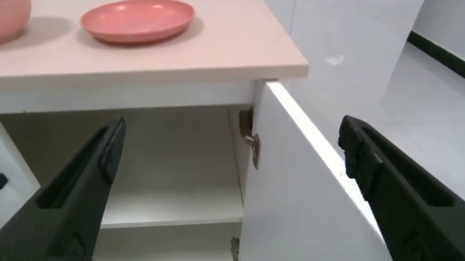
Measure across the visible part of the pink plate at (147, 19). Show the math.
Real size ~ 16.2 cm
Endpoints: (82, 24), (193, 17)
Size in pixels = sqrt((193 - 82)**2 + (24 - 17)**2) = 111 px
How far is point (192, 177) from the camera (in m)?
0.66
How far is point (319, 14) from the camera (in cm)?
88.7
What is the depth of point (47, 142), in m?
0.73
